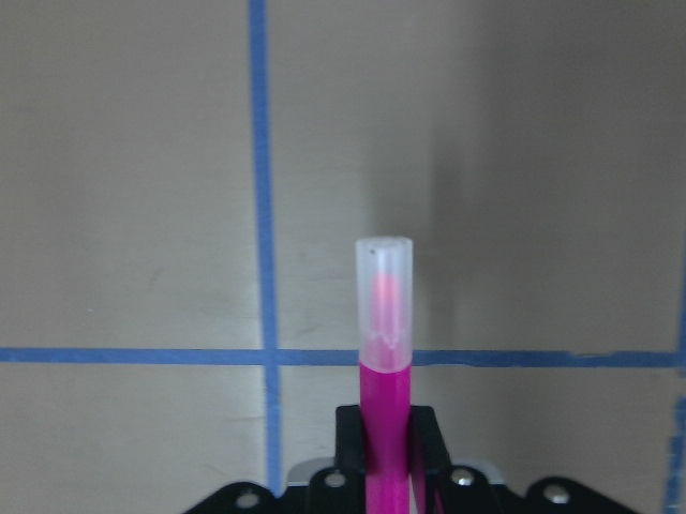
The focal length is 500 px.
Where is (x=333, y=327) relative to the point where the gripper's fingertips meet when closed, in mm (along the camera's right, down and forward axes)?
(-20, -17, 134)

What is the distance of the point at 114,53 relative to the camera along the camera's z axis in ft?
0.925

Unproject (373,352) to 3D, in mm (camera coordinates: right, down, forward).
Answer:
(8, 28, 148)

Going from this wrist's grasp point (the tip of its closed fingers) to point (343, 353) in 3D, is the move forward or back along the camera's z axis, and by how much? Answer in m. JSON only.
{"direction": "forward", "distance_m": 0.136}

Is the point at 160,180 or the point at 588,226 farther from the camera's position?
the point at 160,180

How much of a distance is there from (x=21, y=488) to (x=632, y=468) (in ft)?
1.291

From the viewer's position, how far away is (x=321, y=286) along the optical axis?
291mm

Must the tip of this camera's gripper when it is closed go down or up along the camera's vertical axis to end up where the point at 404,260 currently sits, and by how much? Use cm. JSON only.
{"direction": "up", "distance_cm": 5.7}

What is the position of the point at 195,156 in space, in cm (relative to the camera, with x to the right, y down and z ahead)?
(-8.7, -5.9, 28.7)

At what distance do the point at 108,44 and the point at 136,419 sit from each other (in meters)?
0.228

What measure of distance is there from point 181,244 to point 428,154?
15.3cm

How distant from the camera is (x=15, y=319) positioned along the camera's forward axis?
0.318 meters

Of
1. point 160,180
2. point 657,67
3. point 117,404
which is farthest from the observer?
point 117,404

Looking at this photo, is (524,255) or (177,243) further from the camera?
(177,243)

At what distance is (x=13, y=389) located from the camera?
0.326 metres

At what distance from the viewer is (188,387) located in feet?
1.020

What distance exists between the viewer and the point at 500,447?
0.968 ft

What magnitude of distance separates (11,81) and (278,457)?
0.911 ft

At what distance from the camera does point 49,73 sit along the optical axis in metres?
0.288

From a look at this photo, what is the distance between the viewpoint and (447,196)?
0.274 m

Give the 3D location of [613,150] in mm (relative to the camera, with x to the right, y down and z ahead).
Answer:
(141, -57, 261)

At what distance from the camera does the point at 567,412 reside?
28.7 cm

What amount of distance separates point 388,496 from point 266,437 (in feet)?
0.723

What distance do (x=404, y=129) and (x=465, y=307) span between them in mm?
106

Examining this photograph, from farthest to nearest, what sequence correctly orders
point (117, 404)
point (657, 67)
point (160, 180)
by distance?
point (117, 404), point (160, 180), point (657, 67)

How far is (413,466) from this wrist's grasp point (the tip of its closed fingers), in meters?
0.038

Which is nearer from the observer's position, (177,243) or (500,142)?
(500,142)
